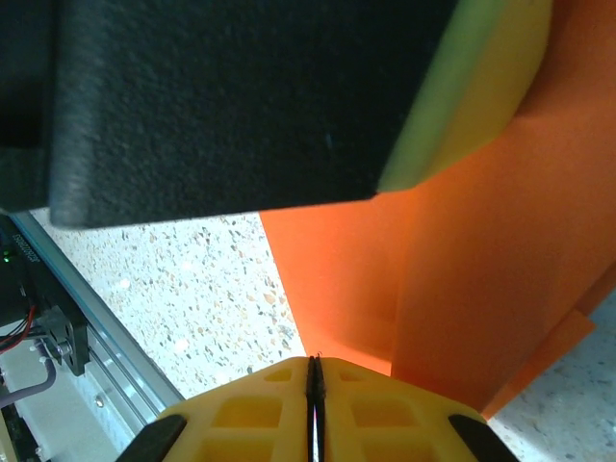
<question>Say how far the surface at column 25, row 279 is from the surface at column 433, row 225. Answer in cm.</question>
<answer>About 34.5 centimeters</answer>
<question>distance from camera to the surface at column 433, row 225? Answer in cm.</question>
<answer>About 8.0 centimeters</answer>
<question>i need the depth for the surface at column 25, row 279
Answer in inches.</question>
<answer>About 12.0 inches</answer>
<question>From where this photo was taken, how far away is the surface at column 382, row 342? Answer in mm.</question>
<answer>About 104 millimeters</answer>
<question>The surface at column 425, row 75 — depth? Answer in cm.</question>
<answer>About 3.7 centimeters</answer>
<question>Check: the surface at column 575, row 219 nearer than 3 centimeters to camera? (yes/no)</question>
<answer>No</answer>
